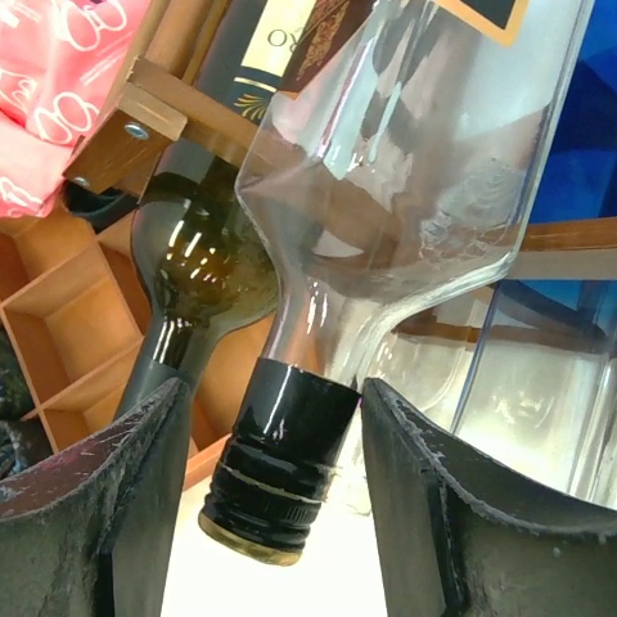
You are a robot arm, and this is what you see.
Prompt: Of the statements the black cap at pixel column 273, row 472 is nearer or the bottle at pixel column 205, row 270 is nearer, regarding closeness to the lens, which one is an error?
Response: the bottle is nearer

Prompt: Would it be correct to say the bottle at pixel column 205, row 270 sits farther from the lens than the black cap at pixel column 273, row 472?
Response: yes

